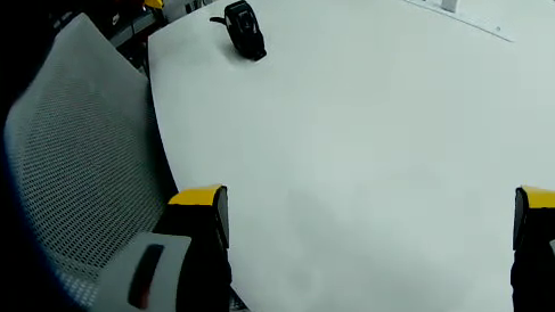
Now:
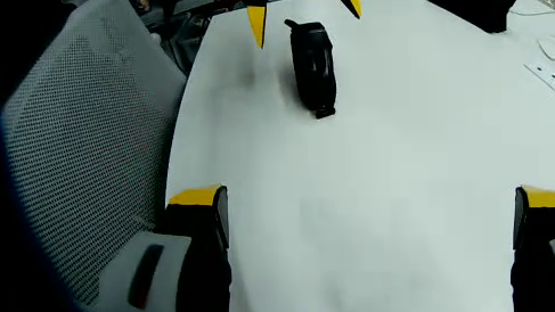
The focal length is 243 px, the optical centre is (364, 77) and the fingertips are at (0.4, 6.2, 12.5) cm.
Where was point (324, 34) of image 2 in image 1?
[247, 5]
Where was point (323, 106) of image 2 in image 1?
[259, 58]
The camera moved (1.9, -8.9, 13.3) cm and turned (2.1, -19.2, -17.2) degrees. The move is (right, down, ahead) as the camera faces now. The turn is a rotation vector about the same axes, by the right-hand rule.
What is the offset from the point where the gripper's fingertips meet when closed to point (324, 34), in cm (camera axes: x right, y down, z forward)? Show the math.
In image 1: (247, 5)
Lens distortion: too large to triangulate
Depth by eye ≈ 26.6 cm
Right of the camera ≈ -4.5 cm
Down from the camera ≈ -4.8 cm
Offset = (right, down, depth) − fingertips = (-4.5, -4.8, 26.6) − (0.4, 6.2, 12.5) = (-4.9, -11.0, 14.1) cm
Is that point where the fingertips would close? no
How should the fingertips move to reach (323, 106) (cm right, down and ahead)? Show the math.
In image 1: (259, 58)
Lens distortion: too large to triangulate
Depth by eye ≈ 27.5 cm
Right of the camera = (x − centre x) × depth / focal length = (323 − 364) × 27.5 / 243 = -4.6 cm
Down from the camera = (y − centre y) × depth / focal length = (106 − 77) × 27.5 / 243 = 3.3 cm
Offset = (right, down, depth) − fingertips = (-4.6, 3.3, 27.5) − (0.4, 6.2, 12.5) = (-5.0, -2.9, 15.0) cm
Is that point where the fingertips would close? no
